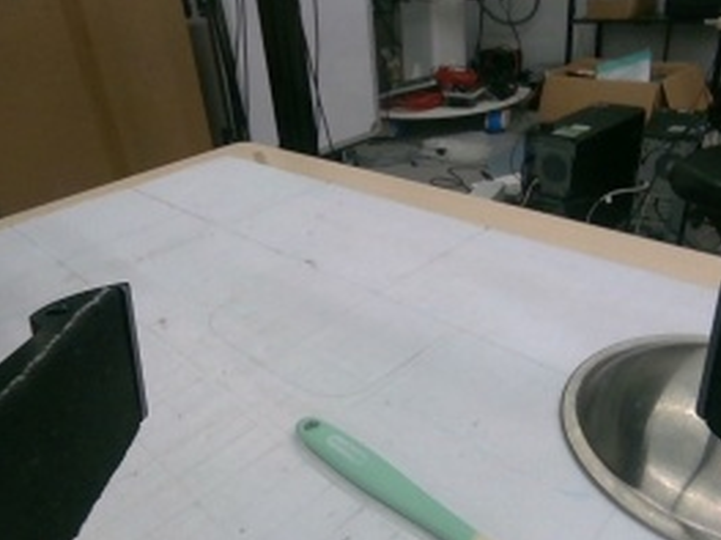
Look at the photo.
Find the distance between the spot at 456,311 and the camera. Report lengths in cm.

38.0 centimetres

The spot at 456,311 to the spatula at 420,516, how far? Report lengths in cm.

16.2 centimetres

Distance of the spot at 541,445 from camera < 12 centimetres?

No

